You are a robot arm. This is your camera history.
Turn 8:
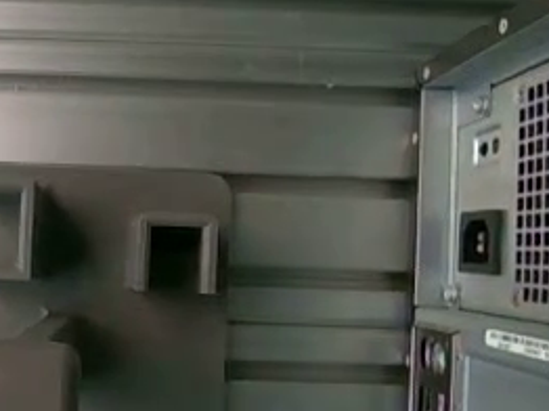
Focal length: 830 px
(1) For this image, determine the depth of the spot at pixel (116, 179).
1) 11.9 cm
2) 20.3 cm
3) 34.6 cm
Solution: 3
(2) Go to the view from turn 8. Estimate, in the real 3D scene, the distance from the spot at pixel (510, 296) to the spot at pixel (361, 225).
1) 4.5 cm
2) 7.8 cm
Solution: 2
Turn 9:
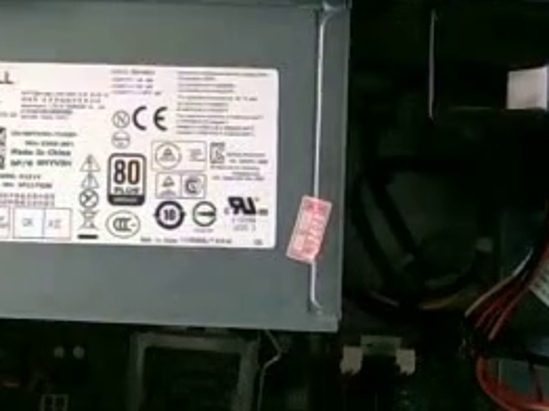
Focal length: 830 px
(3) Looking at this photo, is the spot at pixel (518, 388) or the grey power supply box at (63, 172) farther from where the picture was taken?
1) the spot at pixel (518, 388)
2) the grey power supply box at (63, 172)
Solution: 1
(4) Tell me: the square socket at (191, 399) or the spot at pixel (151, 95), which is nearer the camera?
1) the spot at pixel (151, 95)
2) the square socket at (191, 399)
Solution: 1
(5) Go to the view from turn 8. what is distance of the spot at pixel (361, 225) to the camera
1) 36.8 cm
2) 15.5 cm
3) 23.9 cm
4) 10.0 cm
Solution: 1
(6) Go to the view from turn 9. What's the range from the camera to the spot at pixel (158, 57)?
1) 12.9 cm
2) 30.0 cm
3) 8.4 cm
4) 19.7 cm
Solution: 4
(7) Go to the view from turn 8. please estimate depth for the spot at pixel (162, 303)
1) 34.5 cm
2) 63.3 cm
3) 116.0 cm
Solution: 1
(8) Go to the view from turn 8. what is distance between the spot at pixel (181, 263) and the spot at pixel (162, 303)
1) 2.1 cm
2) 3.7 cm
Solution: 1
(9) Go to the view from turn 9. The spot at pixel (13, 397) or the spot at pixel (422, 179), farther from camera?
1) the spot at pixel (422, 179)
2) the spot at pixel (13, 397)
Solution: 1
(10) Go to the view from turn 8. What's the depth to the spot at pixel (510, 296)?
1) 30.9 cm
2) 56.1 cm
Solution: 1
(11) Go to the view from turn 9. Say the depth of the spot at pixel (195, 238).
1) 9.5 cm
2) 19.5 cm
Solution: 2
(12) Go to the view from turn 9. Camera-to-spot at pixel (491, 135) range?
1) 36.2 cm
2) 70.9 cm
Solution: 1
